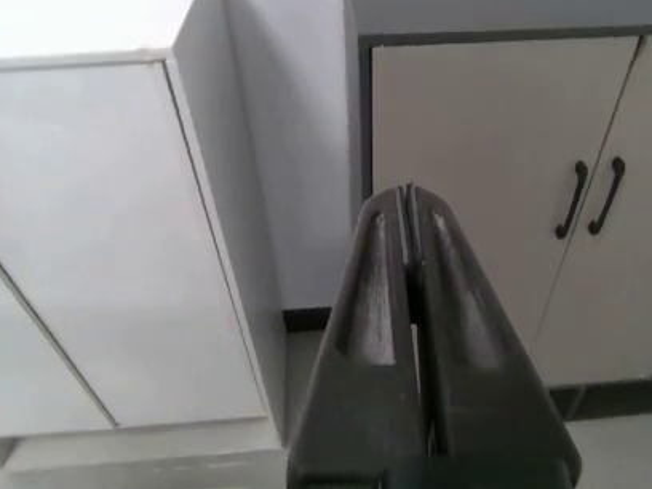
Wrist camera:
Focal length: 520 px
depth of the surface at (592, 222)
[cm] Looks like 74.7 centimetres.
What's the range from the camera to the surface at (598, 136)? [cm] Its depth is about 63.1 centimetres.
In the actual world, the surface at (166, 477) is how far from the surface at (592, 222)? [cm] Looks like 91.9 centimetres.
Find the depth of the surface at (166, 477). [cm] Approximately 106.7 centimetres.
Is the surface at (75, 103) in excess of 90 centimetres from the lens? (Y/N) N
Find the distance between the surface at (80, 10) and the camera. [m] Around 0.603 metres.
